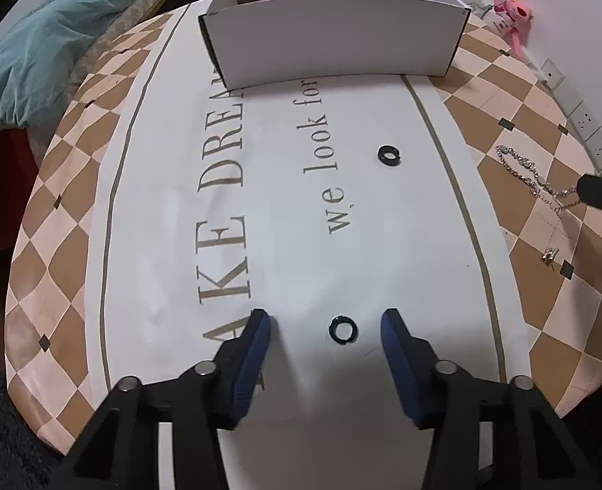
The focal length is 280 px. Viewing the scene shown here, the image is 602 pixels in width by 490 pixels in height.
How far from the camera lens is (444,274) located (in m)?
0.127

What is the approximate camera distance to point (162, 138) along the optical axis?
17.2 cm

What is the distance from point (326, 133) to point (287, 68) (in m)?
0.064

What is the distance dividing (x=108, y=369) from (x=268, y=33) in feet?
0.752

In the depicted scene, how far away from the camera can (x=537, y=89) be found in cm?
16.7

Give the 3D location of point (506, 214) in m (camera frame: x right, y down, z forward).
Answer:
(0.125, -0.019, 0.133)

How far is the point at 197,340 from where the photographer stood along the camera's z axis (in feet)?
0.417

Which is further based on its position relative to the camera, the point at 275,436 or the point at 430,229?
the point at 430,229

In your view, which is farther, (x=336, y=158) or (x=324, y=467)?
(x=336, y=158)

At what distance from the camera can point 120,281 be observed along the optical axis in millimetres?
140

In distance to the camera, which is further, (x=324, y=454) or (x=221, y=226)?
(x=221, y=226)

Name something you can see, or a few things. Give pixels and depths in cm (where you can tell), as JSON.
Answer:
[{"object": "small black ring", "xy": [342, 328]}, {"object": "white cardboard box", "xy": [331, 44], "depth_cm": 14.9}, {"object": "small gold earring", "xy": [549, 255], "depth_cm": 12.2}]

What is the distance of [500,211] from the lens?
134 millimetres

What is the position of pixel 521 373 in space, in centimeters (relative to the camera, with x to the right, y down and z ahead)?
(12.1, 7.3, 10.4)

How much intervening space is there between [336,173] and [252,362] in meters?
0.108

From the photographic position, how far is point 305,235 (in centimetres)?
14.0

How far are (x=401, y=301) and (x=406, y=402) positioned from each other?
0.193ft

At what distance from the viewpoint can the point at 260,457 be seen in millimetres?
106
